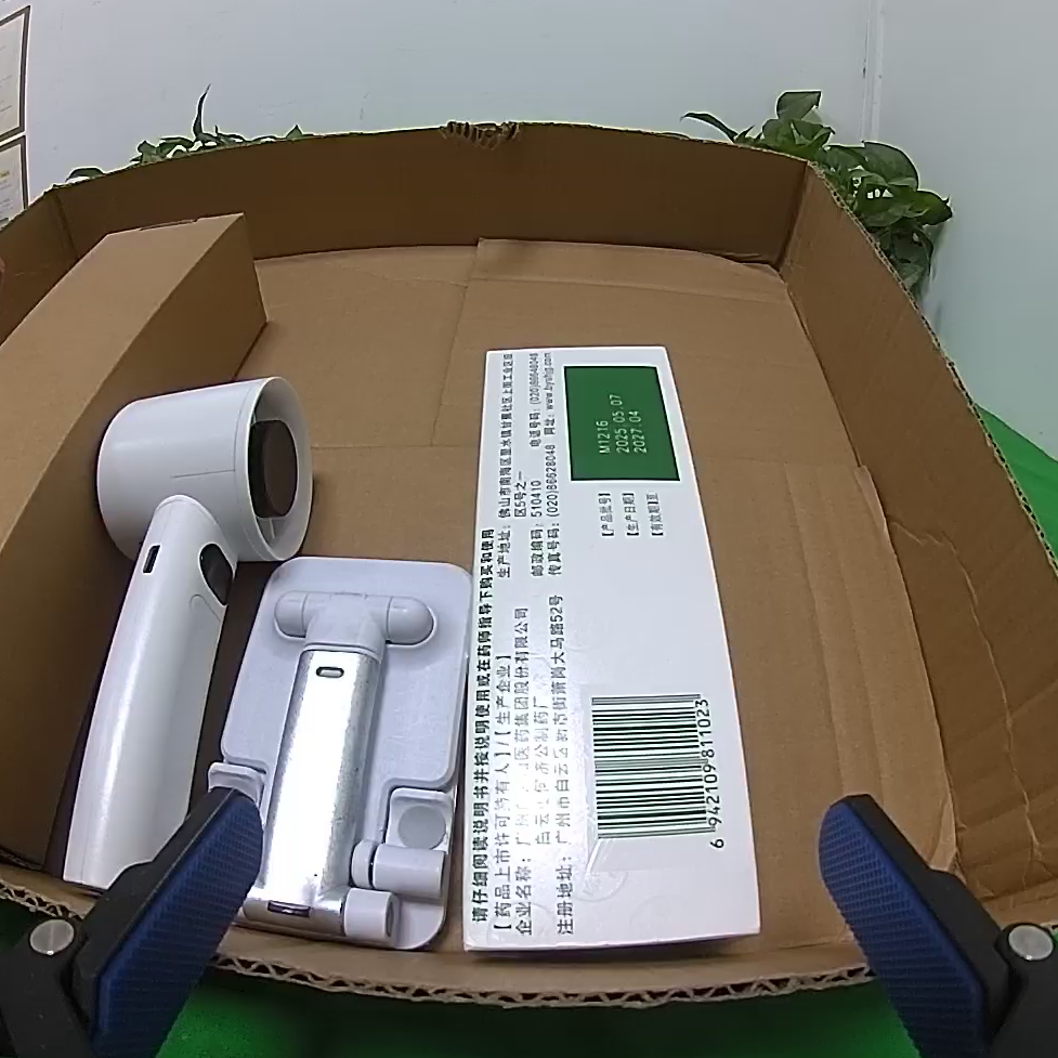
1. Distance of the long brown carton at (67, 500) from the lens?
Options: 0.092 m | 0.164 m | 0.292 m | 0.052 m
0.164 m
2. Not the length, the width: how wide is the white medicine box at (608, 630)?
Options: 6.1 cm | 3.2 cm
6.1 cm
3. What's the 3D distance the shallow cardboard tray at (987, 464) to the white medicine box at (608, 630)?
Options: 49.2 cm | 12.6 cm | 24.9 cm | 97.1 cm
12.6 cm
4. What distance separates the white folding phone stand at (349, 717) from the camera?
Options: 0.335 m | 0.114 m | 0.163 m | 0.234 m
0.163 m
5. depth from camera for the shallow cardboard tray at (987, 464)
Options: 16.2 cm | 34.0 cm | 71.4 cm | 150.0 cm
16.2 cm
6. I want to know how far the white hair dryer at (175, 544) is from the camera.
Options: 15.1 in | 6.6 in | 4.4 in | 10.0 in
6.6 in
